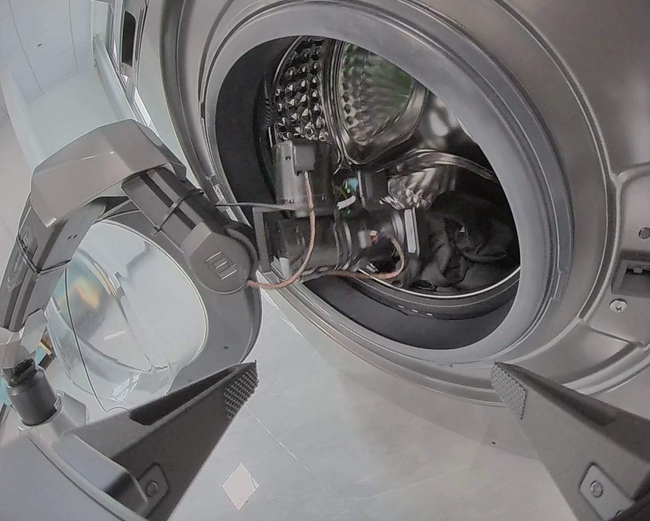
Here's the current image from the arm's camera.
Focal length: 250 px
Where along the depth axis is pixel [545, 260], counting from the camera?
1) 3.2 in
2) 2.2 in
1) 3.2 in
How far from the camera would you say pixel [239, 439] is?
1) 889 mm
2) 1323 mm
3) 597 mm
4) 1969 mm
3) 597 mm
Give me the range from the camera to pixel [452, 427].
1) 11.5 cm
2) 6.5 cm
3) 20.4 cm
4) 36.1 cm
4) 36.1 cm
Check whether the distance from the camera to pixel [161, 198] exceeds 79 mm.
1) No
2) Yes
2) Yes
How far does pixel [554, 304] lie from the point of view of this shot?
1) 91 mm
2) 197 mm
1) 91 mm
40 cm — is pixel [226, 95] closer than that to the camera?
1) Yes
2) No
1) Yes
